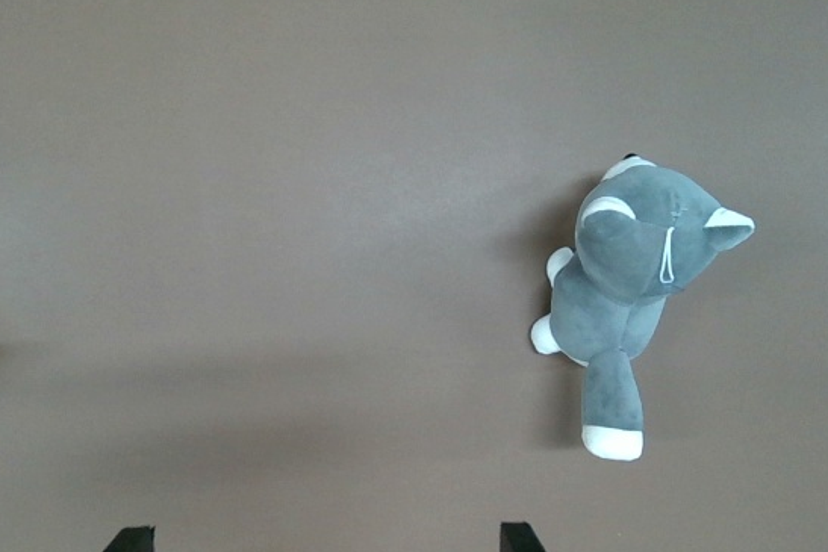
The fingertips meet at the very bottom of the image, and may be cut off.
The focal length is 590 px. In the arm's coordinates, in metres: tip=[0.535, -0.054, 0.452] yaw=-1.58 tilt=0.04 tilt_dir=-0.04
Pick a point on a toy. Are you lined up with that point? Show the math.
Toy: pixel (651, 229)
Going straight down, the gripper lands at: (352, 343)
Gap right in the picture ≈ 0.243 m
Gap up in the picture ≈ 0.106 m
Picture right, in the arm's axes = (cos(yaw), sin(yaw)) = (cos(-1.58), sin(-1.58)) = (-0.009, -1.000)
Picture up, in the arm's axes = (-sin(yaw), cos(yaw)) = (1.000, -0.009)
Move = gap right × picture right + gap up × picture up = 0.243 × (-0.009, -1.000) + 0.106 × (1.000, -0.009) = (0.104, -0.244) m
New position = tip + move = (0.535, -0.054) + (0.104, -0.244) = (0.639, -0.298) m
Distance to move = √(0.104² + (-0.244)²) = 0.265 m
Lined up (within 0.02 m)? 0.265 ≥ 0.02, so no
